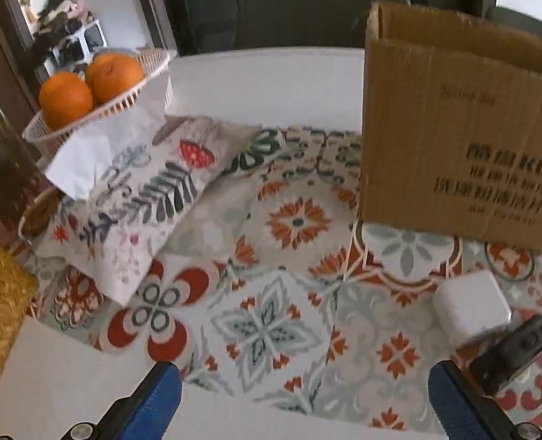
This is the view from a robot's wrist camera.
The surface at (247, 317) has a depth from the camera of 22.4 centimeters.
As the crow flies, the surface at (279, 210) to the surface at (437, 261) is 13.8 centimeters.
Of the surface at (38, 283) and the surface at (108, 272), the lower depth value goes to the surface at (108, 272).
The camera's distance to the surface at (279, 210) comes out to 28.7 centimeters.
